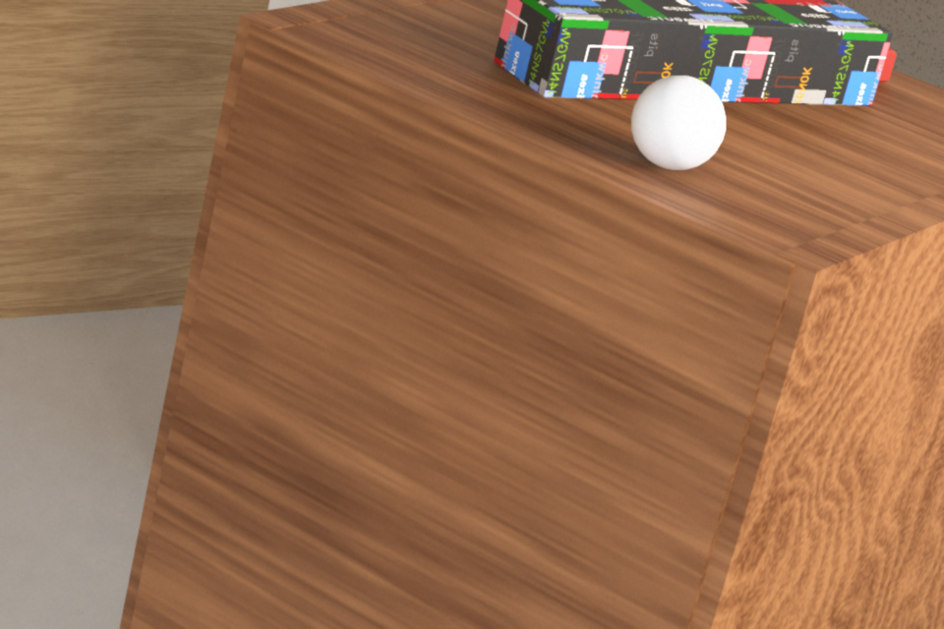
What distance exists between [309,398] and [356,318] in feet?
0.157

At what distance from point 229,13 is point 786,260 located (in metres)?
3.253

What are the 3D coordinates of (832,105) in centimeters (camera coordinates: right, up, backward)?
(16.7, 9.7, -121.0)

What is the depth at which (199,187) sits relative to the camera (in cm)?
429.9

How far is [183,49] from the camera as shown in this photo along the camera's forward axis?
13.642ft

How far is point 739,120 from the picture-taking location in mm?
1156

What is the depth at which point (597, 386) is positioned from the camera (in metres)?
1.060

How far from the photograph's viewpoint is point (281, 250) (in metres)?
1.141

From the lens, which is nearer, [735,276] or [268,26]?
[735,276]

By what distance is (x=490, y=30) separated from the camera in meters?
1.197

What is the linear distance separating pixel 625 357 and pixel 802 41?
0.213m

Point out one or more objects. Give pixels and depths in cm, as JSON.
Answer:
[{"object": "box", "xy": [696, 45], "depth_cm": 115.2}]

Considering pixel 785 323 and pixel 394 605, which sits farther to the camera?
pixel 394 605

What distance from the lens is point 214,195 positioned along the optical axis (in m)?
1.161

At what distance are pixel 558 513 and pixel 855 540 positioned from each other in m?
0.154

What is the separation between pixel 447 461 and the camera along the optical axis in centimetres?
111.1

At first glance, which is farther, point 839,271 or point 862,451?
point 862,451

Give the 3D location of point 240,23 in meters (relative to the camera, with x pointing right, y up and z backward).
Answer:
(-0.100, 0.126, -1.134)
